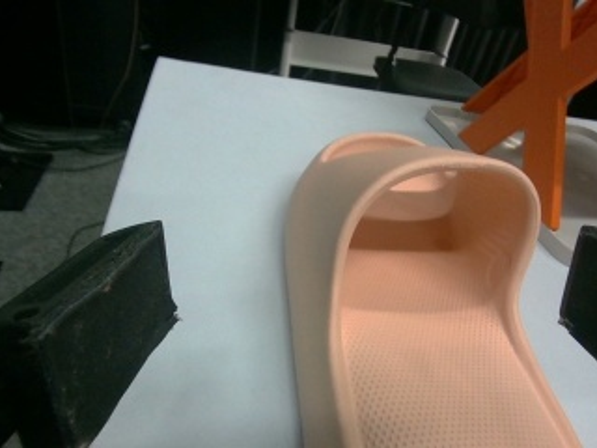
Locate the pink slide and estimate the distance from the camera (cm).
(x=418, y=308), 19.5 cm
